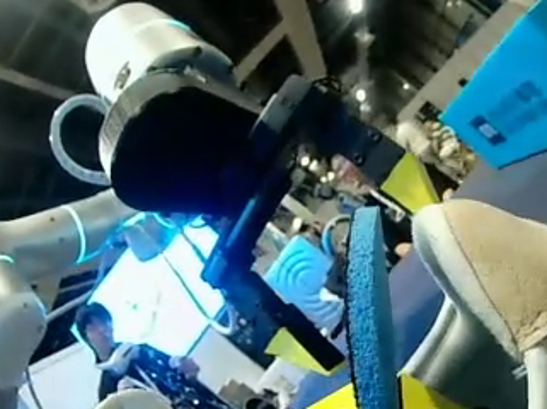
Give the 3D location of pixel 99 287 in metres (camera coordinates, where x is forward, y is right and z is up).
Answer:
(1.855, -1.028, -0.418)

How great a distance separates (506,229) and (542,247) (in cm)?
1.0

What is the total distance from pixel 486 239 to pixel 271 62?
7716 mm

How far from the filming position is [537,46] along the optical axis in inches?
9.64

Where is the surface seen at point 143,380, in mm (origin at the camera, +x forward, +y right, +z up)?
(1424, -643, -746)

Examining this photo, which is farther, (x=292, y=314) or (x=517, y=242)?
(x=292, y=314)

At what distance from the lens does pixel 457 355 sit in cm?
9.7

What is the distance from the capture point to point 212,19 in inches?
233.00

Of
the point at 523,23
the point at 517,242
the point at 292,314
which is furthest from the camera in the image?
the point at 523,23

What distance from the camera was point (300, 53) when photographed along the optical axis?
7.147m

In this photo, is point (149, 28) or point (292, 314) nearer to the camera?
point (292, 314)

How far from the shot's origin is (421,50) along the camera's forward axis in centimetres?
696.6

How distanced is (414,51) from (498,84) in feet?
26.055

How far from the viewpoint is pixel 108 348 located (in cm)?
148.5

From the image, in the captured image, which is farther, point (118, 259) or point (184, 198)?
point (118, 259)

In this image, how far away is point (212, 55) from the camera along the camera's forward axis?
0.247 m

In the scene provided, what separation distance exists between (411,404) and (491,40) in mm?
7998

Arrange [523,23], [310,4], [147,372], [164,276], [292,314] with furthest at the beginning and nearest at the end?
[310,4] → [164,276] → [147,372] → [523,23] → [292,314]

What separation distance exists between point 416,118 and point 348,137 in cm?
765.9

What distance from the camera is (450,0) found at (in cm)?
605.3

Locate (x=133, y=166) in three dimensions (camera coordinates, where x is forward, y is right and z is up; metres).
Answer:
(0.164, -0.068, 0.019)

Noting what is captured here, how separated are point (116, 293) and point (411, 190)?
204.6cm

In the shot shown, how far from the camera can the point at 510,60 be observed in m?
0.297
